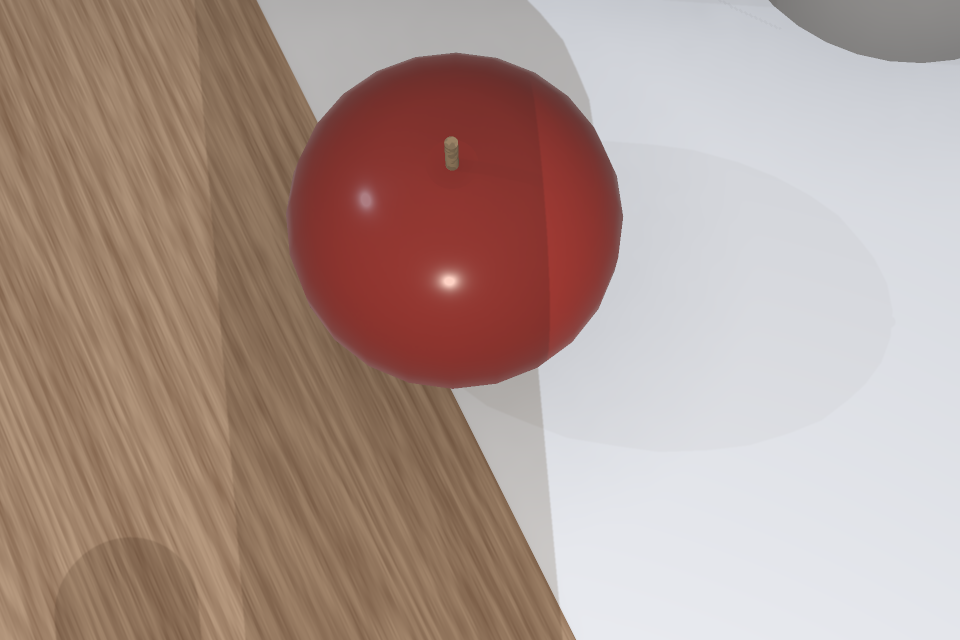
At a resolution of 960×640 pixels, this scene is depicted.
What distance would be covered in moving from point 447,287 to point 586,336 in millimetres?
65

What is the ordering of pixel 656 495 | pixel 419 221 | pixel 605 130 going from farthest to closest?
pixel 605 130
pixel 656 495
pixel 419 221

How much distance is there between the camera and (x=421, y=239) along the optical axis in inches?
11.00

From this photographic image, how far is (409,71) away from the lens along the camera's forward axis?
295mm

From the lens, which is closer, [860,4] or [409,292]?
[409,292]

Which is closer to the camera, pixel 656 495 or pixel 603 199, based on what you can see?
pixel 603 199

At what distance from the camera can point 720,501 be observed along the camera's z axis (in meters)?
0.327

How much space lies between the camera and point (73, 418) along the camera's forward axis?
0.332 metres

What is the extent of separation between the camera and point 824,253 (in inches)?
13.50

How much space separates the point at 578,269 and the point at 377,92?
0.052 m

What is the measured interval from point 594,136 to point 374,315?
5.7 cm

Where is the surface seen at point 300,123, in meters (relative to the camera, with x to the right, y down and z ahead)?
(-0.042, -0.045, 0.351)

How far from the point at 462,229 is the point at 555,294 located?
2.3 centimetres

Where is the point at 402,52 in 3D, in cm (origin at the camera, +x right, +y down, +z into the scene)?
(-1.8, -6.3, 35.7)

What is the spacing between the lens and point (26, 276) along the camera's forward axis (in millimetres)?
341

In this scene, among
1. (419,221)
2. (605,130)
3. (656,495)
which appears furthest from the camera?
(605,130)

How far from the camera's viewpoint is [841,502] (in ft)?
1.073

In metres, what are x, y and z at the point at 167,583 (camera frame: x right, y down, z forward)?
(-0.066, 0.056, 0.322)

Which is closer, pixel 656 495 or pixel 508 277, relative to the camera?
pixel 508 277

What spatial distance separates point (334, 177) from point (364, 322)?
0.092 ft

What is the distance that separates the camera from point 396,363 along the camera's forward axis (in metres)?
0.297

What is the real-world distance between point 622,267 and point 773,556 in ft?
0.235

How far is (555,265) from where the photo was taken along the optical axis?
0.286 m
